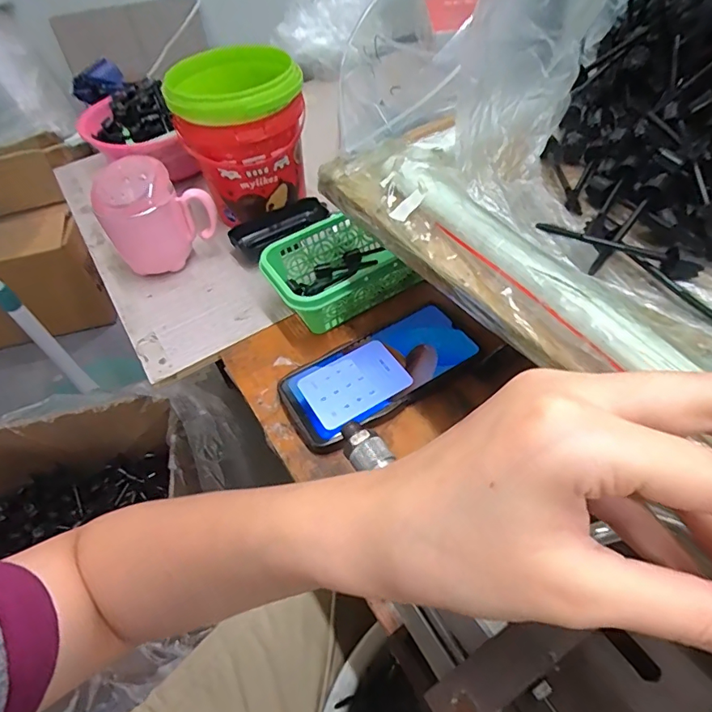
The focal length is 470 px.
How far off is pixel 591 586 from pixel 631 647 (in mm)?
151

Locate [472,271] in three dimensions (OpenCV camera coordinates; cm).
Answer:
(6.7, -4.8, 27.1)

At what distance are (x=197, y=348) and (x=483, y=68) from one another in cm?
32.4

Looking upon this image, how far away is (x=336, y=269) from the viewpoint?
476 mm

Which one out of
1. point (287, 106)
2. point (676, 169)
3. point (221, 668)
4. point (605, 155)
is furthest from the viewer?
point (287, 106)

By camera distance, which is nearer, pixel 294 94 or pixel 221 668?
pixel 221 668

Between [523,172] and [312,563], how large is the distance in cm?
25.9

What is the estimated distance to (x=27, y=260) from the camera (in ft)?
4.236

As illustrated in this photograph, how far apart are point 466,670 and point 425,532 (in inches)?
3.74

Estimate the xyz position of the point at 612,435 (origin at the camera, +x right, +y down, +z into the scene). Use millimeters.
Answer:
(64, 20, 117)

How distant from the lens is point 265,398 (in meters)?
0.399

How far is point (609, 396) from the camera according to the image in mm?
132

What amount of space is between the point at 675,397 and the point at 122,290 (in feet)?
1.717

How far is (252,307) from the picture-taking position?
0.474 metres

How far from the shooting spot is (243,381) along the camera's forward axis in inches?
16.16

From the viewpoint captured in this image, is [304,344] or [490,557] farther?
[304,344]

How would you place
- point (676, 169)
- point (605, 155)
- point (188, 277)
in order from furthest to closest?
point (188, 277) > point (605, 155) > point (676, 169)

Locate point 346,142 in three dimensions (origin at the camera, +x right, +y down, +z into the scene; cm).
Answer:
(-0.9, -20.0, 44.3)

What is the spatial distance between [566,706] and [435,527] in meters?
0.168

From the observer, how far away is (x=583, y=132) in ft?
1.096

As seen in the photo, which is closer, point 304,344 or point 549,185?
point 549,185

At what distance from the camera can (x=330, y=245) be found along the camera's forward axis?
0.469 metres

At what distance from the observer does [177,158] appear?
585 mm
